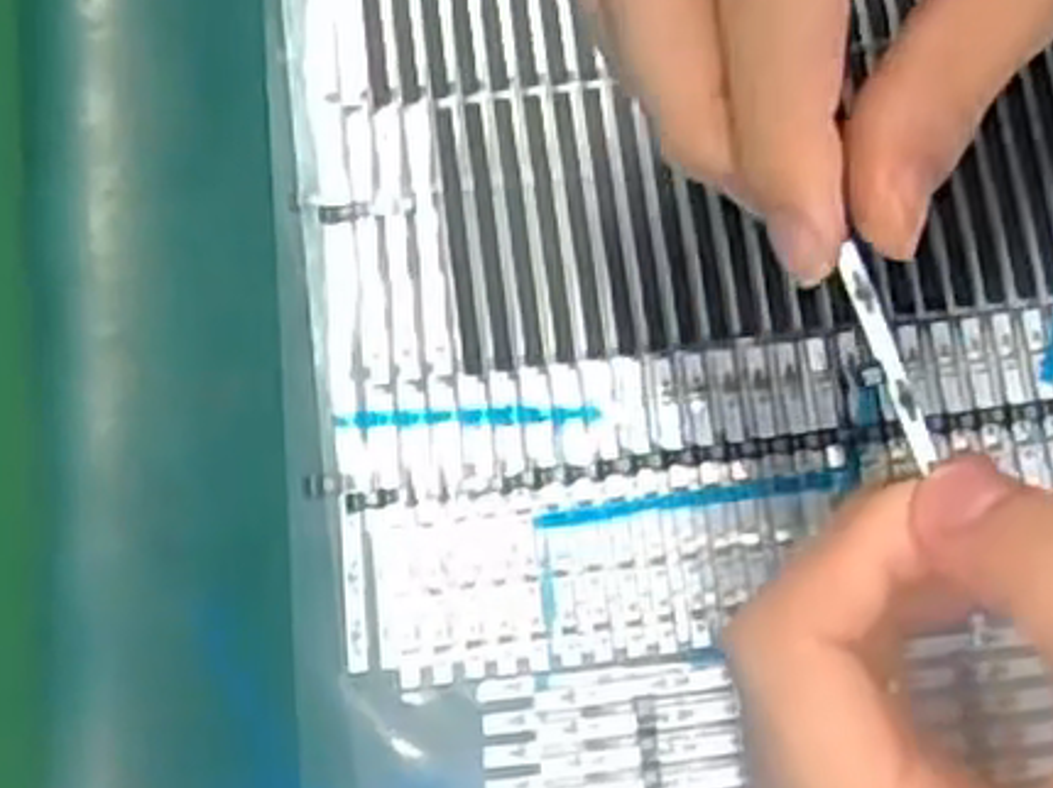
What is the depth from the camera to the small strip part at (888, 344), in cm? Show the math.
Opposite edges: (842, 244), (928, 474)
Real size parallel to the image plane ≈ 4.0 cm
Apparent size = √((928 - 842)² + (474 - 244)²) = 246 px
Focal length ≈ 1610 px
Depth = focal length · real size / apparent size = 1610 · 4.0 / 246 = 26.2 cm
